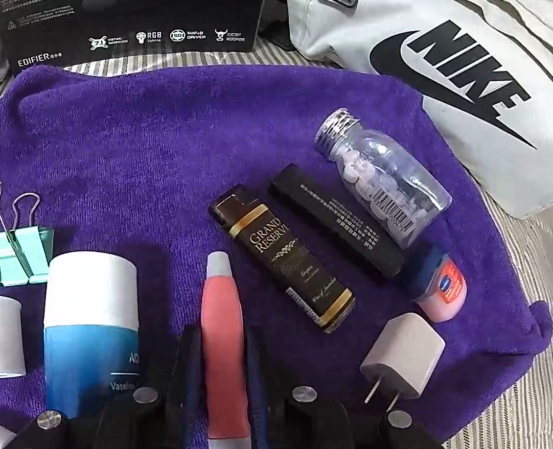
**Depth to the purple towel at x=145, y=146, please.
A. 15.9 cm B. 10.2 cm C. 6.5 cm D. 4.1 cm**
A.

**How do the pink tube at x=223, y=355 and pixel x=357, y=130 compare, which is closer to the camera?
A. pixel x=357, y=130 B. the pink tube at x=223, y=355**
B.

**Using depth, how far is the pink tube at x=223, y=355 from the purple towel at x=145, y=146?
A. 5.7 cm B. 11.9 cm C. 24.8 cm**
B.

**please estimate depth for pixel x=62, y=337
A. 14.5 cm B. 27.3 cm C. 7.7 cm D. 4.1 cm**
C.

**How far is pixel x=429, y=168 located from pixel x=92, y=18?
A. 26.1 cm B. 12.8 cm**
A.

**Find the distance between pixel x=429, y=168 and the camera.
A. 30.7 cm B. 19.2 cm**
B.

**Is pixel x=131, y=109 more in the foreground than pixel x=350, y=0?
A. Yes B. No**
A.

**please estimate depth for pixel x=434, y=38
A. 35.0 cm B. 17.6 cm**
B.

